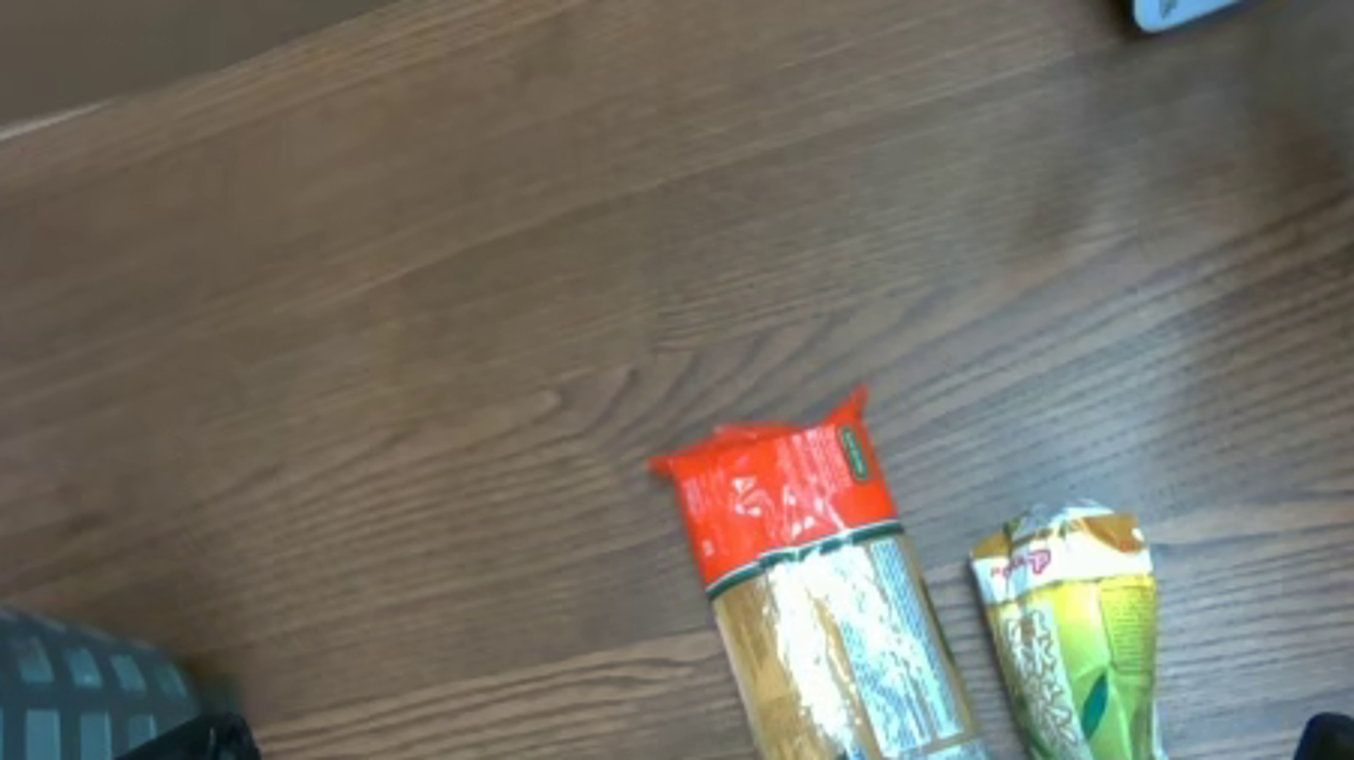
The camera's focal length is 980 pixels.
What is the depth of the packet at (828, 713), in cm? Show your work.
True size ≈ 7.9 cm
Edge pixels: (754, 738), (956, 670)
Size in the image = √((956 − 754)² + (738 − 670)²) = 213 px
Distance from the camera = focal length × true size ÷ size in the image = 980 × 7.9 ÷ 213 = 36.3 cm
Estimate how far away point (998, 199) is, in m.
0.434
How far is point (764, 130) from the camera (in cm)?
47.2
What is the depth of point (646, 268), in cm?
46.4
